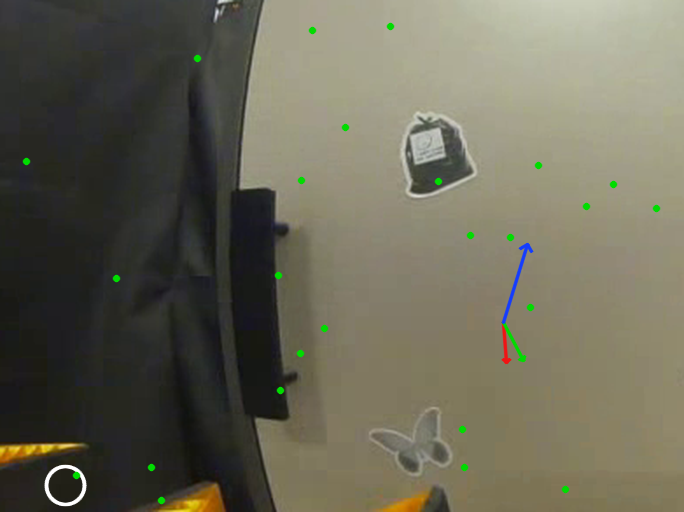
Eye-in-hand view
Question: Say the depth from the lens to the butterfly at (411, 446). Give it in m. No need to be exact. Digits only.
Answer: 0.32

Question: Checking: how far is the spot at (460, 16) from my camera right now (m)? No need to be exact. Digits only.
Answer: 0.30

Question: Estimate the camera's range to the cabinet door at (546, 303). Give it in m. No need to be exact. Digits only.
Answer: 0.28

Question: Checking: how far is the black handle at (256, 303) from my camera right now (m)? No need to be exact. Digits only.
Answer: 0.33

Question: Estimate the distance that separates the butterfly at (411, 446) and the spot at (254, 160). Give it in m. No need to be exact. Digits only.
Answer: 0.23

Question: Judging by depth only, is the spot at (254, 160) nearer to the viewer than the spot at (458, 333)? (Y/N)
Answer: N

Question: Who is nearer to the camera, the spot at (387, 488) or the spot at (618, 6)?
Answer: spot at (618, 6)

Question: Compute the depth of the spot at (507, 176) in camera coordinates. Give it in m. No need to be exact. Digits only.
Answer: 0.29

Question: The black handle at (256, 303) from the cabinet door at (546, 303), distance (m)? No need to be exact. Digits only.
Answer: 0.17

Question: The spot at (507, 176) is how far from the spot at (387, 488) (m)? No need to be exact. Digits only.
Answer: 0.23

